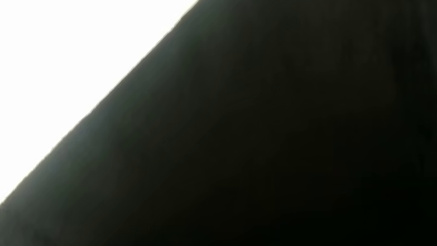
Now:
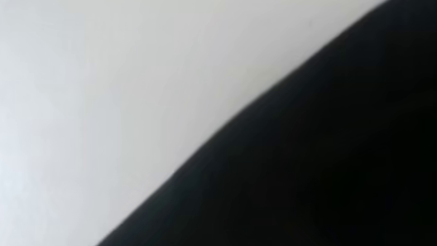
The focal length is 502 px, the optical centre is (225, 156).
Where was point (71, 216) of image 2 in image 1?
[54, 96]
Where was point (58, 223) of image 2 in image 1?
[34, 106]
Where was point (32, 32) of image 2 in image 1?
out of view
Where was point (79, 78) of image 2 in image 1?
out of view
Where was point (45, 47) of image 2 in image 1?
out of view
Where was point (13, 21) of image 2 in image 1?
out of view
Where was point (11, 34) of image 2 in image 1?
out of view
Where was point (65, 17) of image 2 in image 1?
out of view
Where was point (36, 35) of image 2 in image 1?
out of view
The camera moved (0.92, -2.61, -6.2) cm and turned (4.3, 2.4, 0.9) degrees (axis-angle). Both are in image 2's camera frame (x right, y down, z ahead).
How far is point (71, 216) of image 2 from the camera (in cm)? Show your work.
In image 1: (54, 96)
Lens distortion: small
Without the rotation = (54, 96) rotated by (-4.3, -2.4, -0.9) degrees = (31, 136)
Shift in y = 136 - 216 = -80 px
Pixels from centre = 136 - 156 = -20 px
Depth = (focal length * move down - pixels from centre * move ahead) / shift = (502 * (-2.61) - (-20) * (-6.2)) / (-80) = (-1310.22 - 124) / (-80) = -1434.22 / (-80) = 17.9 cm
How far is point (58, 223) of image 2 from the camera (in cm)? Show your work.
In image 1: (34, 106)
Lens distortion: small
Without the rotation = (34, 106) rotated by (-4.3, -2.4, -0.9) degrees = (10, 147)
Shift in y = 147 - 223 = -76 px
Pixels from centre = 147 - 156 = -9 px
Depth = (focal length * move down - pixels from centre * move ahead) / shift = (502 * (-2.61) - (-9) * (-6.2)) / (-76) = (-1310.22 - 55.8) / (-76) = -1366.02 / (-76) = 18.0 cm
